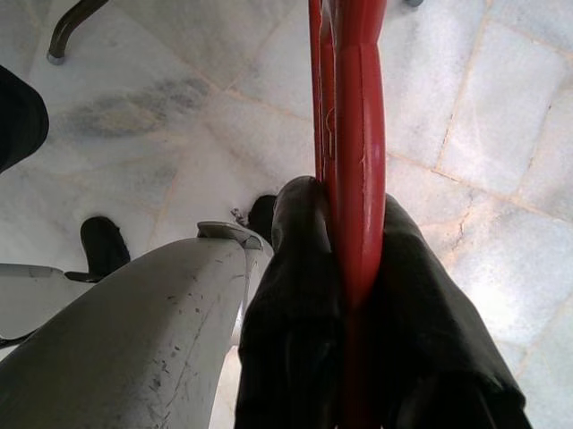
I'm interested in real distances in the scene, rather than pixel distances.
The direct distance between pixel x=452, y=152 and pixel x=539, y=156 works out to 142 millimetres.
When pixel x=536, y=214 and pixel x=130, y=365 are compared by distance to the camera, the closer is pixel x=130, y=365.
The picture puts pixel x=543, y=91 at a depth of 589 millimetres.
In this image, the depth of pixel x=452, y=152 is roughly 604 millimetres.
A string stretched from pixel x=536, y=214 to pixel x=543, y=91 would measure 201 millimetres.
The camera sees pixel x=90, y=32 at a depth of 617 millimetres.
